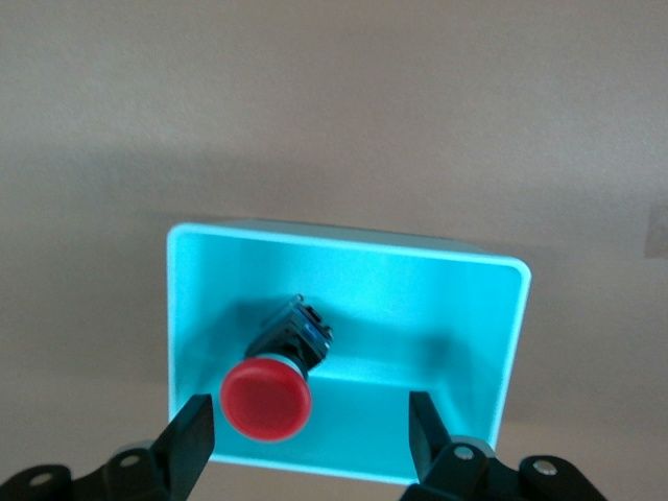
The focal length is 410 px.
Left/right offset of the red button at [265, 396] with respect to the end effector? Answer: For the red button at [265, 396]: 0.018 metres left.
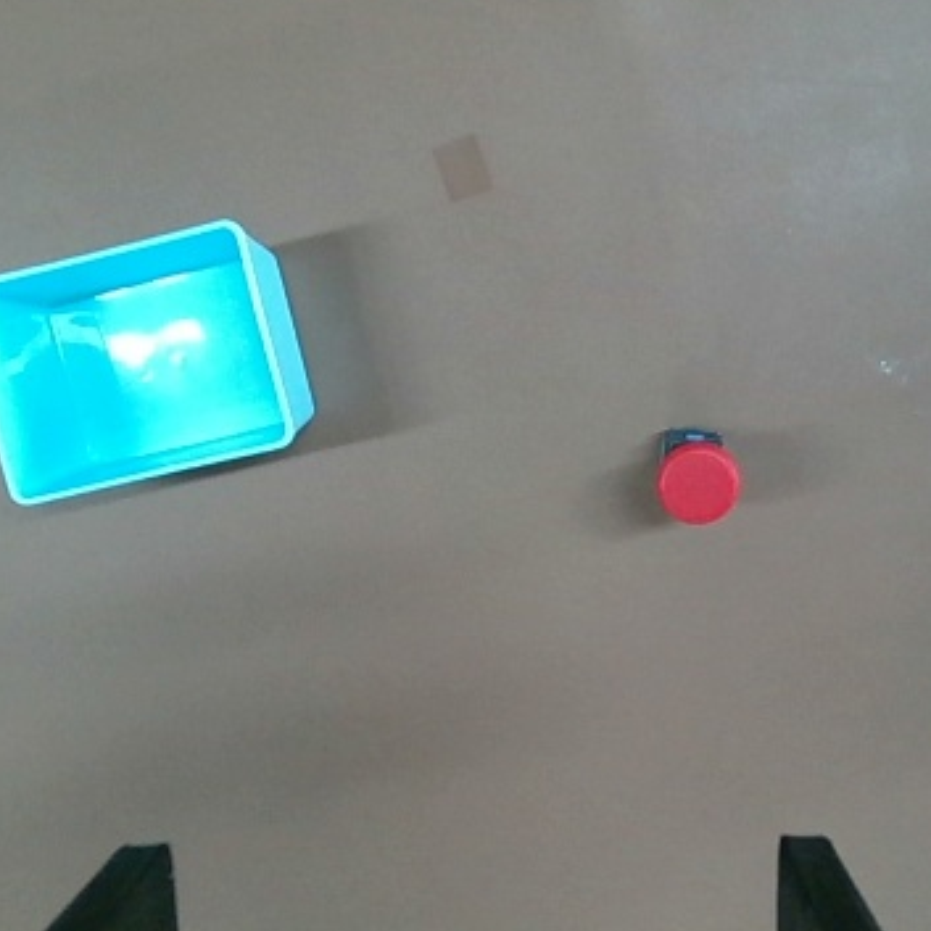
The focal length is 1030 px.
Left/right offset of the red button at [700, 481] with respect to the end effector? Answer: For the red button at [700, 481]: 0.081 metres right.
